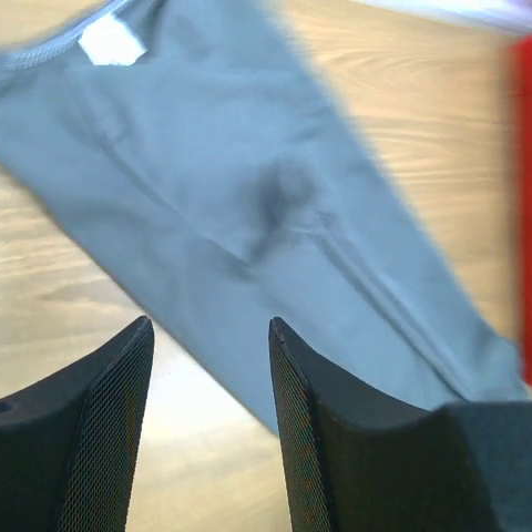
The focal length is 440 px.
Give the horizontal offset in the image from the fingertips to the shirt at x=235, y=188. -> right by 13 millimetres
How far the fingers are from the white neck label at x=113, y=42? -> 224 millimetres
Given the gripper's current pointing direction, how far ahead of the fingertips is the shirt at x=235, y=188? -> 177 millimetres
